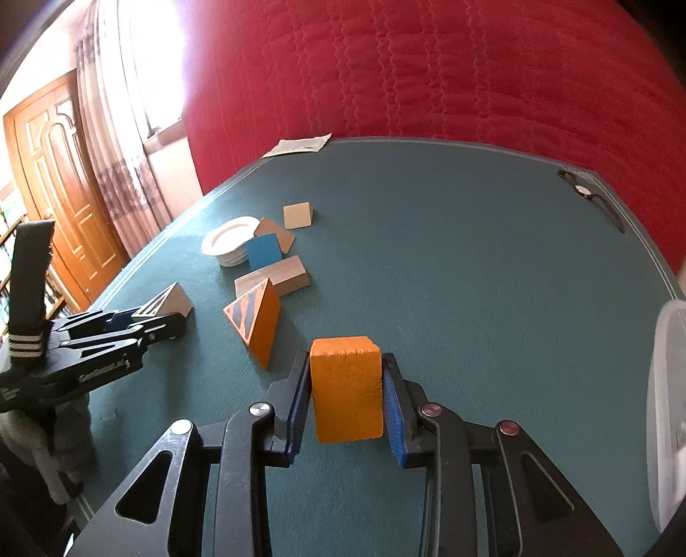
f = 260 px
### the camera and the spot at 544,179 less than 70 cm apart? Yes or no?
Yes.

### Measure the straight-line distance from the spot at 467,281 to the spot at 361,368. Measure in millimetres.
Approximately 132 mm.

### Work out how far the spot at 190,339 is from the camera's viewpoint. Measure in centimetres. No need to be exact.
Approximately 19 cm.

